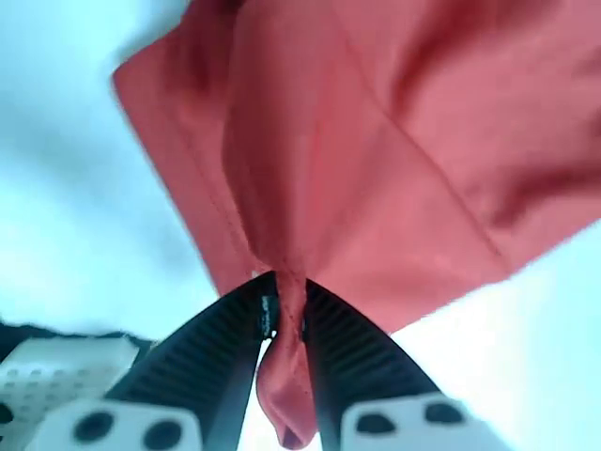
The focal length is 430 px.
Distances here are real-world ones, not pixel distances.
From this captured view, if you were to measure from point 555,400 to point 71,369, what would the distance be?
22.4cm

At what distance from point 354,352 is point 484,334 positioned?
0.382 feet

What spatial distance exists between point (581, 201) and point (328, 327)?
0.363 feet

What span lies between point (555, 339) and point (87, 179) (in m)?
0.208

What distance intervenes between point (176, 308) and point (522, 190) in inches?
5.84

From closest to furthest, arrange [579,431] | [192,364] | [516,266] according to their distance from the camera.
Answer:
[192,364], [516,266], [579,431]

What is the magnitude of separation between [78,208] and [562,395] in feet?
0.765

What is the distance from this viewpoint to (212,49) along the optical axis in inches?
5.37

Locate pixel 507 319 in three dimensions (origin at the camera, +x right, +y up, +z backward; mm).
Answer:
(92, -43, -185)

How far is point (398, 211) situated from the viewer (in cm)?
16.2

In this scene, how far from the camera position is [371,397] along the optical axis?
0.274 feet

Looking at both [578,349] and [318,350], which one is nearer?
[318,350]

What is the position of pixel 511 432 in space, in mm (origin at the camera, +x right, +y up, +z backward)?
(109, -107, -215)

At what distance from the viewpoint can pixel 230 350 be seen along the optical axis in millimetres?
98

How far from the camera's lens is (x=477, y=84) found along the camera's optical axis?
0.476 ft

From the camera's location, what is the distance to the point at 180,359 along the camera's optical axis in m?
0.093

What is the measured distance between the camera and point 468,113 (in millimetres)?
150

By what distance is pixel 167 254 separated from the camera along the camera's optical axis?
17.7 centimetres

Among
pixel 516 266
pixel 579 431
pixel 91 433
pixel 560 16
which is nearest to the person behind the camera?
pixel 91 433

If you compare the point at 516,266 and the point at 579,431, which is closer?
the point at 516,266

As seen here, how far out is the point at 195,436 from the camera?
0.232ft

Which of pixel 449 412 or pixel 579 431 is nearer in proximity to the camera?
pixel 449 412

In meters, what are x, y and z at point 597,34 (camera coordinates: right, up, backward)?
(0.097, 0.060, -0.136)
